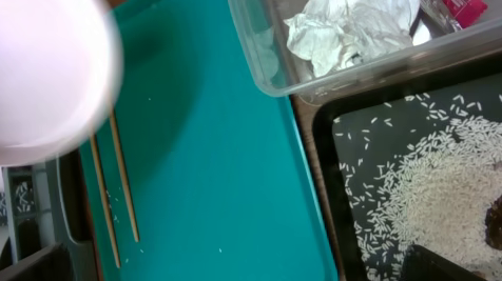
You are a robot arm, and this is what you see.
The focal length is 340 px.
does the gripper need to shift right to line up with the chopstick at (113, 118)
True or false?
False
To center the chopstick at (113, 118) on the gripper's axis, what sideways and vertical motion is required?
16.7 centimeters left, 9.7 centimeters down
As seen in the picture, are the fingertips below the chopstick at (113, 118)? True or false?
True
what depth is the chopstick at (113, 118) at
Approximately 46.1 centimeters
